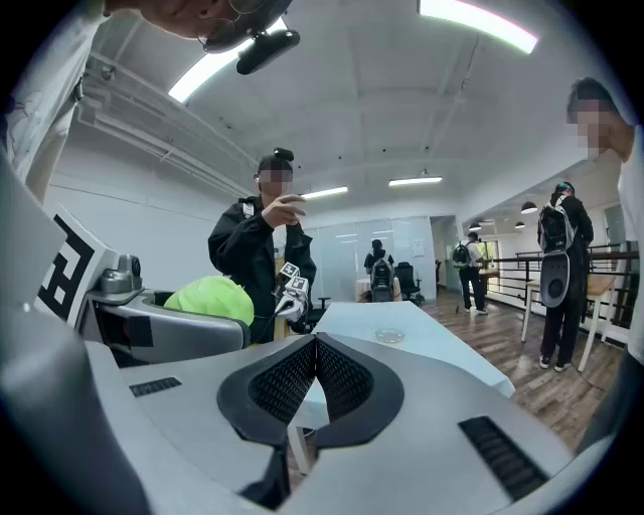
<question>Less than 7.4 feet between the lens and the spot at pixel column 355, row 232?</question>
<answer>no</answer>
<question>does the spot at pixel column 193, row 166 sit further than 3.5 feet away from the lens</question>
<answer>yes</answer>
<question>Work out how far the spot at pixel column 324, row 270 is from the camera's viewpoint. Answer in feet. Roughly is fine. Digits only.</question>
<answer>14</answer>
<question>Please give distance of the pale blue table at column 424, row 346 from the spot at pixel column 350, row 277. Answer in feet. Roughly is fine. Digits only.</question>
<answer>12</answer>
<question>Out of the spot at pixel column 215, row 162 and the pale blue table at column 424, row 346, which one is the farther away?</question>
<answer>spot at pixel column 215, row 162</answer>
